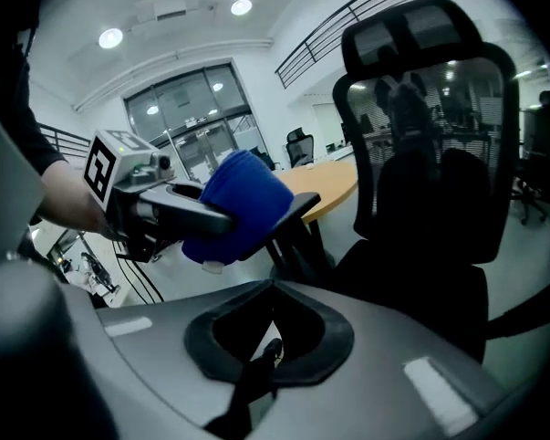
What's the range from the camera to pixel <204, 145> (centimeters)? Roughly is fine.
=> ~342cm
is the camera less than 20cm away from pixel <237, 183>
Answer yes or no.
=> Yes
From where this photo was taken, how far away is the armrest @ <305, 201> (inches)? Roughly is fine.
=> ~12in
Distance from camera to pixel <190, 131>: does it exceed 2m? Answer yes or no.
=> Yes
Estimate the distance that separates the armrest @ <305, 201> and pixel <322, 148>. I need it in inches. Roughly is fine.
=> ~218in
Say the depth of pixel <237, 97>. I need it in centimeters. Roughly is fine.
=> ~336cm
